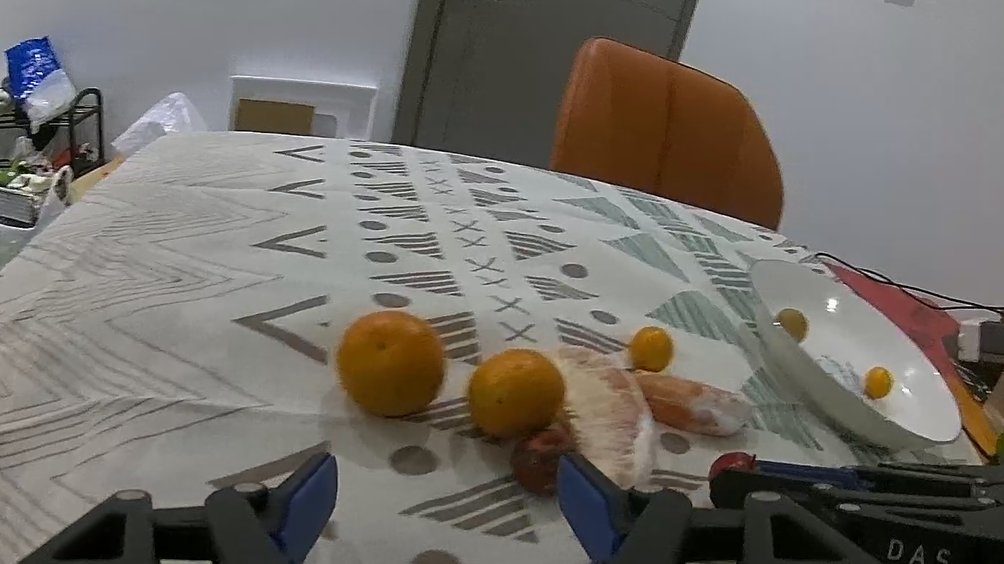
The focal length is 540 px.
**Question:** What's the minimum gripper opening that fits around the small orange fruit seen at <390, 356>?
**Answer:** ~4.1 centimetres.

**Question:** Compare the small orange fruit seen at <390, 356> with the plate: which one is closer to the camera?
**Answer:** The small orange fruit.

